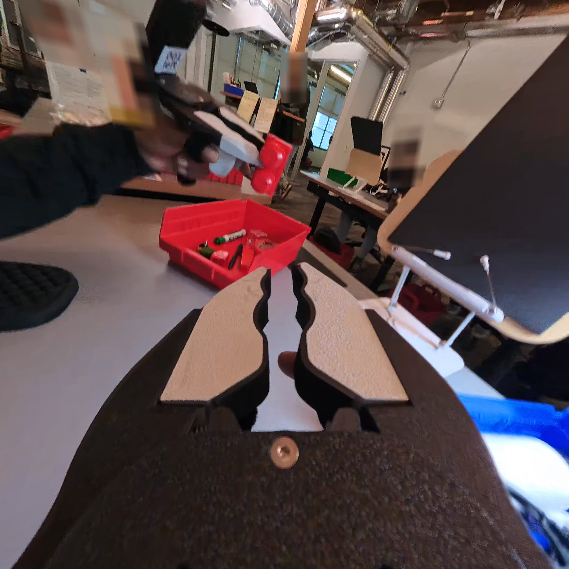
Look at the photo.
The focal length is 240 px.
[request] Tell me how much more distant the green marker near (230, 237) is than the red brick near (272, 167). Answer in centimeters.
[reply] 34.2 centimetres.
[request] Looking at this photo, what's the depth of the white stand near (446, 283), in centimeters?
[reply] 41.7 centimetres.
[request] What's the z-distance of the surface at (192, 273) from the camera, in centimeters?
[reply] 48.9 centimetres.
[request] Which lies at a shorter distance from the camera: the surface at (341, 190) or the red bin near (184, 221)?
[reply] The red bin near (184, 221).
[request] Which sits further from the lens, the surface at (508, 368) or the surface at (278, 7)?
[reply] The surface at (278, 7).
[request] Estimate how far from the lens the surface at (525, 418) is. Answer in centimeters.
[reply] 31.3 centimetres.
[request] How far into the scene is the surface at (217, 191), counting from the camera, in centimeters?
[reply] 83.5 centimetres.
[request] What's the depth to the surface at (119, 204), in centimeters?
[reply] 64.0 centimetres.
